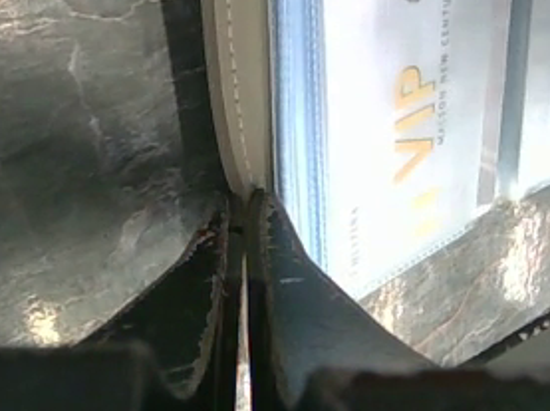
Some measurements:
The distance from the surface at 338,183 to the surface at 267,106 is 1 in.
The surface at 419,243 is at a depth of 7 in.
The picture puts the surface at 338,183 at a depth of 6 in.
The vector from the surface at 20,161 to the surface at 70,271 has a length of 1 in.
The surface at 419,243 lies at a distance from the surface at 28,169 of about 4 in.
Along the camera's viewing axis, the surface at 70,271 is 6 in out.
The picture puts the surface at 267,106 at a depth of 6 in.
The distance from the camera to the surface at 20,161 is 5 in.
